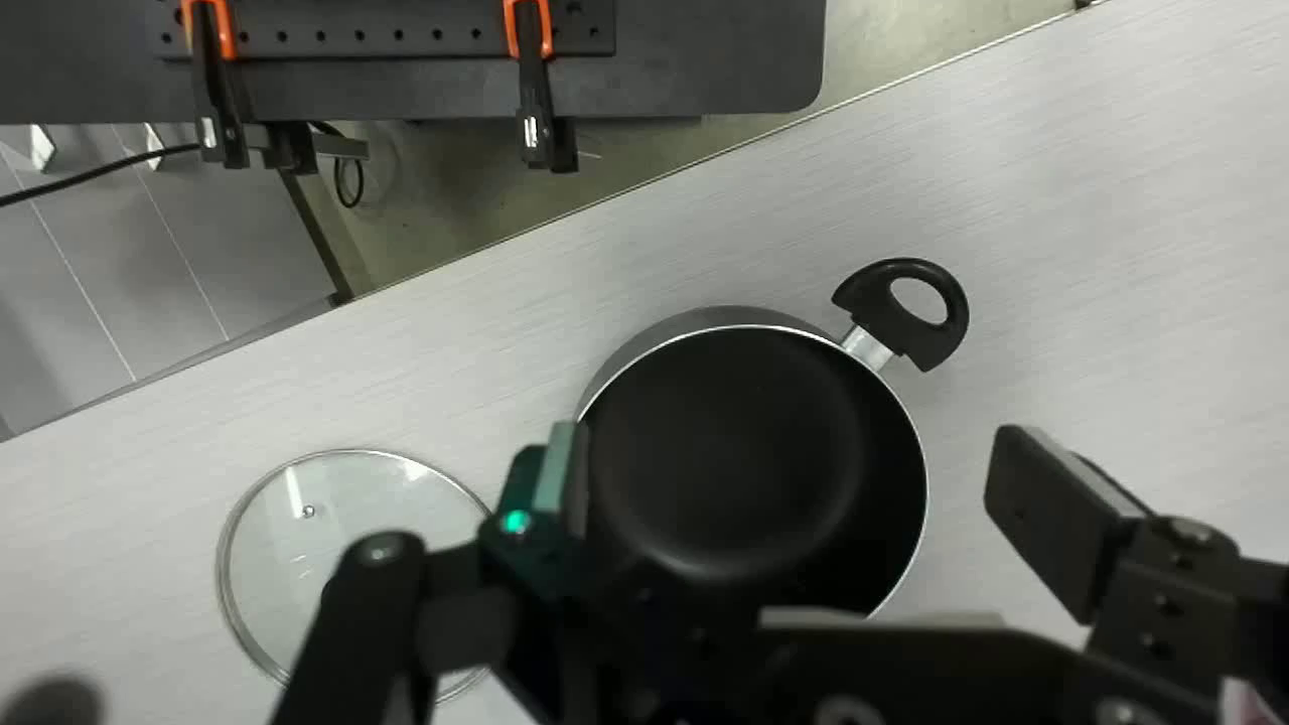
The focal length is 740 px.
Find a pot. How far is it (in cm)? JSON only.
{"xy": [753, 486], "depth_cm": 59.8}
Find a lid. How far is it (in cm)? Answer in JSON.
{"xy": [342, 494], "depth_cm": 61.2}
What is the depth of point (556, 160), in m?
0.556
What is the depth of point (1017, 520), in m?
0.149
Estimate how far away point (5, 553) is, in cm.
63.3
